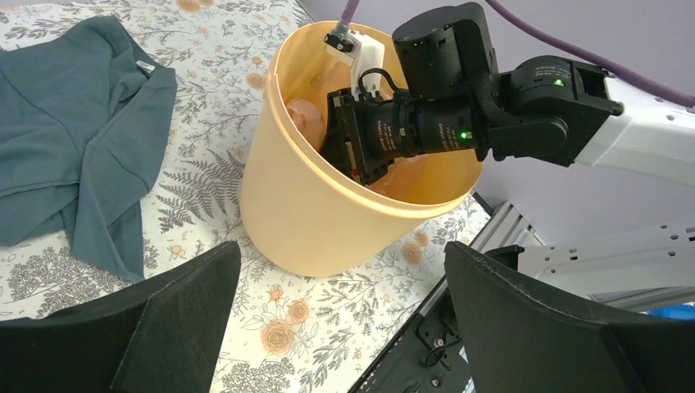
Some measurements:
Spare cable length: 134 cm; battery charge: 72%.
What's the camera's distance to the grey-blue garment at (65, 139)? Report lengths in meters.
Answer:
0.388 metres
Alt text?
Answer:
A robot arm reaches into a tilted yellow bin on a floral-patterned surface, with a blue-grey cloth lying nearby.
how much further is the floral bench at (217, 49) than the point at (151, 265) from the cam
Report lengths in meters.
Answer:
0.213 metres
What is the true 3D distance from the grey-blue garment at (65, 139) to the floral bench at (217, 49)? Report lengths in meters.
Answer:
0.318 metres
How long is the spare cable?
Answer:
The spare cable is 134 cm long.
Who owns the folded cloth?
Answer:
Can't tell from the photo.
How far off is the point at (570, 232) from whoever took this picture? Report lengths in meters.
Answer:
0.722 metres
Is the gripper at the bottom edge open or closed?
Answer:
It is open, with its two jaws wide apart.
